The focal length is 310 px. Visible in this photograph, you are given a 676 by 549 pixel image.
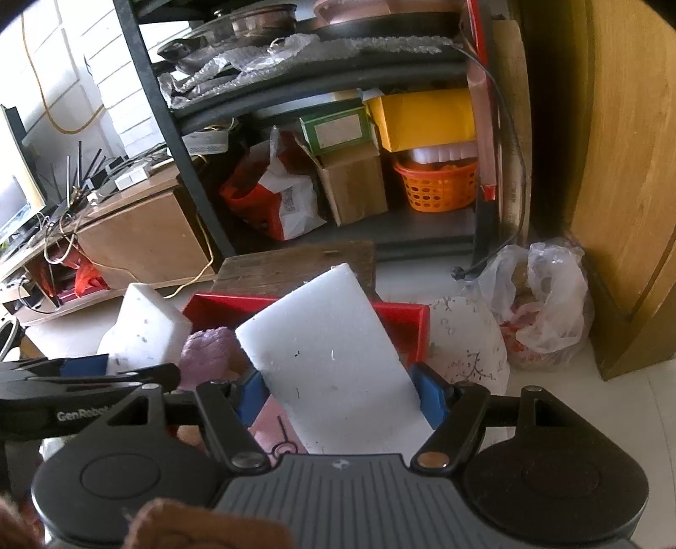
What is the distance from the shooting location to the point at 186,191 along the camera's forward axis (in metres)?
0.589

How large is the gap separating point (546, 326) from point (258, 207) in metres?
0.606

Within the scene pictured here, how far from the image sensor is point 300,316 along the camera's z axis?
0.122 m

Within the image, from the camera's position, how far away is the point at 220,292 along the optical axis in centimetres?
48.8

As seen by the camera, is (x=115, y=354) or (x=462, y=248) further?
(x=462, y=248)

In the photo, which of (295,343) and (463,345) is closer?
(295,343)

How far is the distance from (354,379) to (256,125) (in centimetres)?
89.4

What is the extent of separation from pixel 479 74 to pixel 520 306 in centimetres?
39.5

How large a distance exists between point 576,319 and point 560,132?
0.457 m

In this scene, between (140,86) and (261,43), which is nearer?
(261,43)

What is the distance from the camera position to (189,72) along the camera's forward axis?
393mm

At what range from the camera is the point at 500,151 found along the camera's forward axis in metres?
0.452

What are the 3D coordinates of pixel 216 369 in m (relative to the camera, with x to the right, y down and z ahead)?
(-0.117, 0.071, 0.277)

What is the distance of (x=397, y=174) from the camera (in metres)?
0.682

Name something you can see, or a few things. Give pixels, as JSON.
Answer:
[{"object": "wooden cabinet", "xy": [625, 169]}, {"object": "clear plastic bag", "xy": [545, 300]}]

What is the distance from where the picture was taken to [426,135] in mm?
524

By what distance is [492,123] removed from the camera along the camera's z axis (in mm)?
399

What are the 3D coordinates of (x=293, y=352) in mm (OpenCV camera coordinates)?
(-18, 23, 120)
